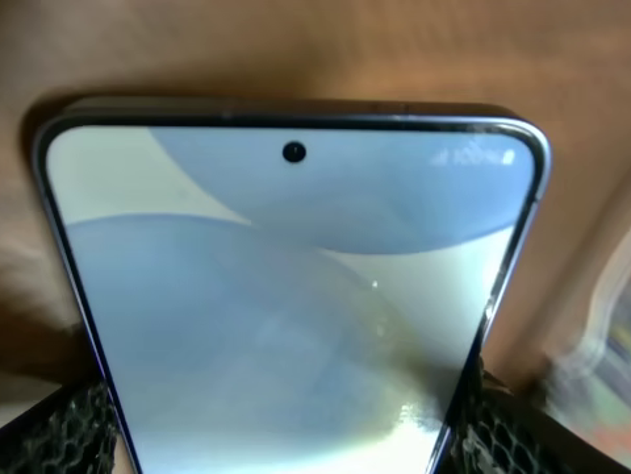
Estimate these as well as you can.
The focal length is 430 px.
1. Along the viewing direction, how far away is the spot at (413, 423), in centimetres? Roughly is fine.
Approx. 9cm.
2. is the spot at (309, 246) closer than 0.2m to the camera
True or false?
True.
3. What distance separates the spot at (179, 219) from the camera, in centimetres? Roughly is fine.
Approx. 6cm.
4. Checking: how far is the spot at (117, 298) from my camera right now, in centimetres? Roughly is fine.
Approx. 7cm.
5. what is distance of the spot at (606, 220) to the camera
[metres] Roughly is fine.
Approx. 0.33m.
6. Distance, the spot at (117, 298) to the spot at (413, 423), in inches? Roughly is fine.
Approx. 3in.
